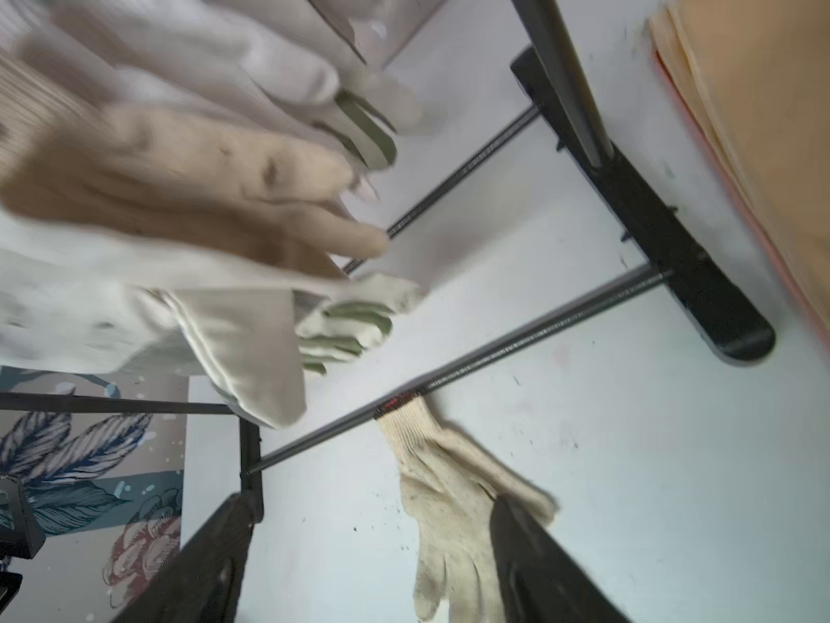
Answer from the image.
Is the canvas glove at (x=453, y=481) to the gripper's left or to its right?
To line up with the canvas glove at (x=453, y=481), the gripper must shift right.
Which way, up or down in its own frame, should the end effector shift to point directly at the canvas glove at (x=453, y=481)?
To aim directly at the canvas glove at (x=453, y=481), the end effector must shift, in its own frame, down.
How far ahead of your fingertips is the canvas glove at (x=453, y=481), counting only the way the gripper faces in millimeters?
The axial distance from the jaws to the canvas glove at (x=453, y=481) is 156 millimetres.
